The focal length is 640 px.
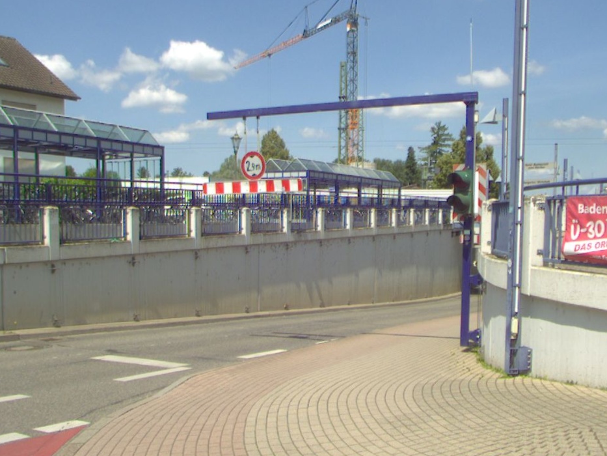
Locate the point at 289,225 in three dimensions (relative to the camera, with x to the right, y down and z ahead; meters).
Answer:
(-0.52, -0.09, 23.45)

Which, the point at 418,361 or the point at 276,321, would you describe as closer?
the point at 418,361

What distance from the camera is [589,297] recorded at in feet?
22.1

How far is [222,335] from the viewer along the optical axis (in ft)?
50.5

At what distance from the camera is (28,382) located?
28.4ft

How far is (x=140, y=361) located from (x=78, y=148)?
1279 centimetres

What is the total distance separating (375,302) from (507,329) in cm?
2193

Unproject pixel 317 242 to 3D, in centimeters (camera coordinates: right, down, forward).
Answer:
(56, 55, 2554)

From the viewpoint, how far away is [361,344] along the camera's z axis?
13.1 meters

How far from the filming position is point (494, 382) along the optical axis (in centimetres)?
751

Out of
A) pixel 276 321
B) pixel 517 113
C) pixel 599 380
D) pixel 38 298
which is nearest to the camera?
pixel 599 380

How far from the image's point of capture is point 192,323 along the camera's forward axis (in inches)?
718

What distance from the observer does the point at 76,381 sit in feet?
28.8

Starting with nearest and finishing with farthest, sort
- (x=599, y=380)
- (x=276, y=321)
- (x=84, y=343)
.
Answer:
(x=599, y=380)
(x=84, y=343)
(x=276, y=321)

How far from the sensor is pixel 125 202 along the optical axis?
17.0m

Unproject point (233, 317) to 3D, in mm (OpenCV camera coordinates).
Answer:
(-2215, 2709, 19909)

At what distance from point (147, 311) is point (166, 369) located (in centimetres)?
774

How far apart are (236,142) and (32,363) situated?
67.0ft

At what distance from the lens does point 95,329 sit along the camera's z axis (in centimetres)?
1518

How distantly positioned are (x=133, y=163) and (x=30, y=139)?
5.34 metres

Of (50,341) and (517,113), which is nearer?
(517,113)

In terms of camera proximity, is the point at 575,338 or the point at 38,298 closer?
the point at 575,338

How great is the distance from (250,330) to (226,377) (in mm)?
8449
